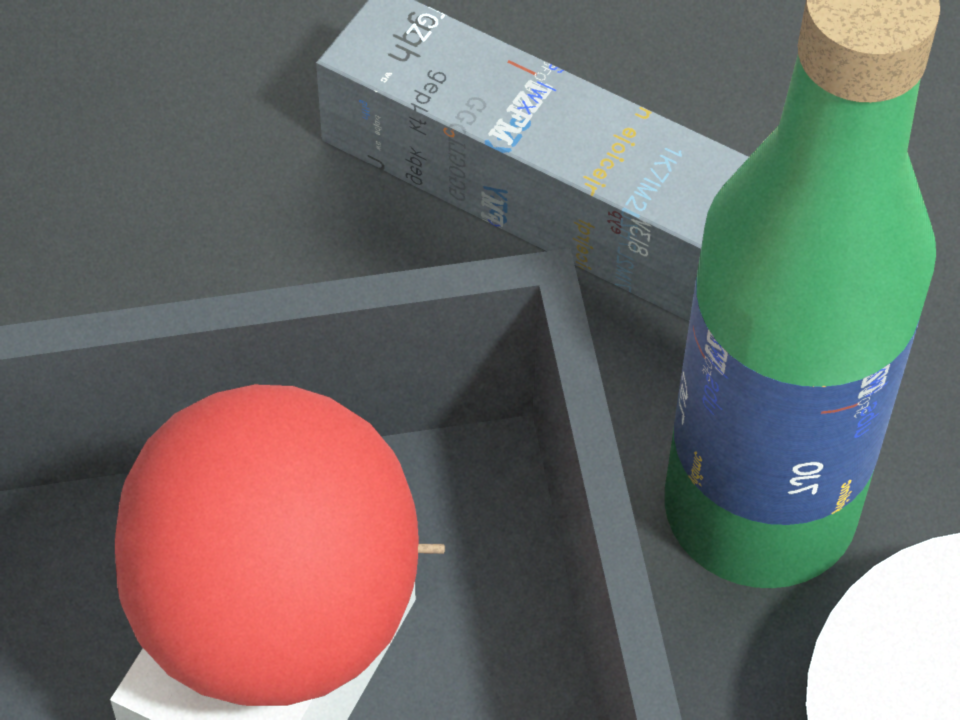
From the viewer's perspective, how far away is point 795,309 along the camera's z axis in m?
0.59

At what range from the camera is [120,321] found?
2.213ft

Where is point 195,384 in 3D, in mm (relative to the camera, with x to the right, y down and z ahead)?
(-83, 7, 695)

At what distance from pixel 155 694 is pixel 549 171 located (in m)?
0.21

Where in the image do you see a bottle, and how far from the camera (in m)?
(806, 306), 0.593 m

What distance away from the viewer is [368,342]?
27.26 inches

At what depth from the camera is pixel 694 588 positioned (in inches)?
28.13

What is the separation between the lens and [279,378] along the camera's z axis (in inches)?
27.57

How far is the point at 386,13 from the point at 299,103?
53mm

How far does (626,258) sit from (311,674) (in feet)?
0.71

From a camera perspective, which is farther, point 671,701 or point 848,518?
point 848,518

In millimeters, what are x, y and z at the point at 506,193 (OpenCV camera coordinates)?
(9, -54, 766)

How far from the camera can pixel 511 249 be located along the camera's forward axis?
2.561 ft

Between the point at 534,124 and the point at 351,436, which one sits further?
the point at 534,124

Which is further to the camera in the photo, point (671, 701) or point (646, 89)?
point (646, 89)

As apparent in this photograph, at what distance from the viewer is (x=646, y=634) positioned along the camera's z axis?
0.62 metres

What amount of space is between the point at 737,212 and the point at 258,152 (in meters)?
0.25

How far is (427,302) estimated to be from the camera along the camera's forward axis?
68.0cm
